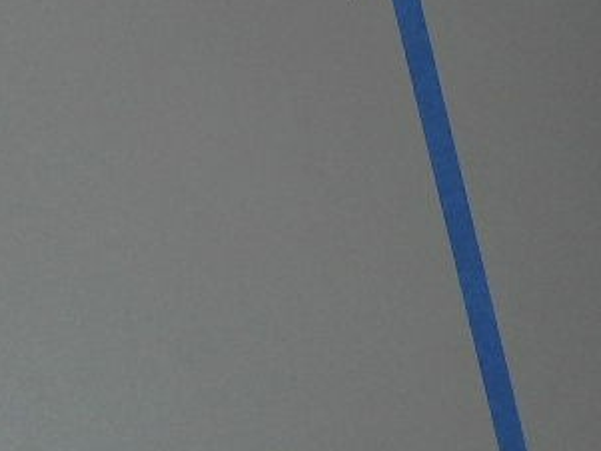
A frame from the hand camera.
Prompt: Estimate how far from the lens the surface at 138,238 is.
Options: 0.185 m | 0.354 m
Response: 0.354 m

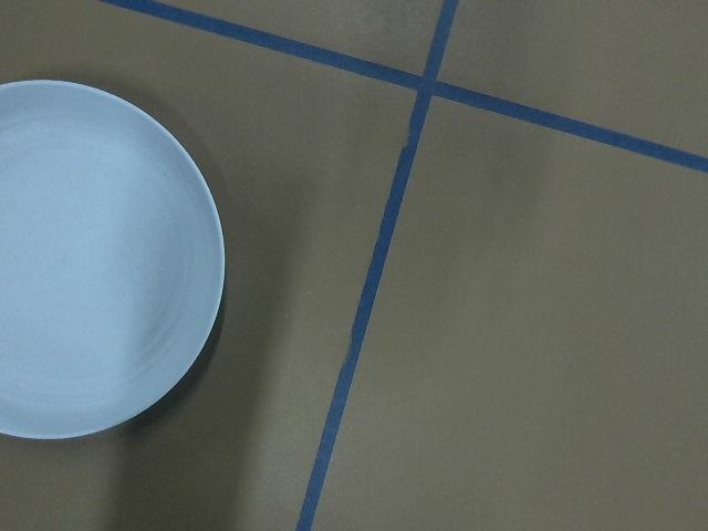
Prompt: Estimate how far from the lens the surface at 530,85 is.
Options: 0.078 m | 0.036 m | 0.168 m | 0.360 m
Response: 0.360 m

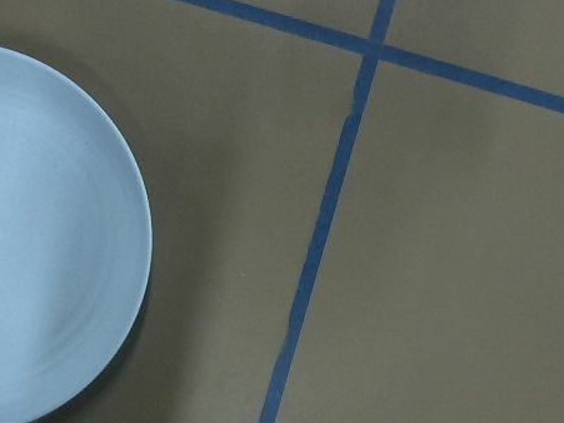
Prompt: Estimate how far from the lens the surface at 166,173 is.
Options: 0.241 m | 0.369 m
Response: 0.369 m

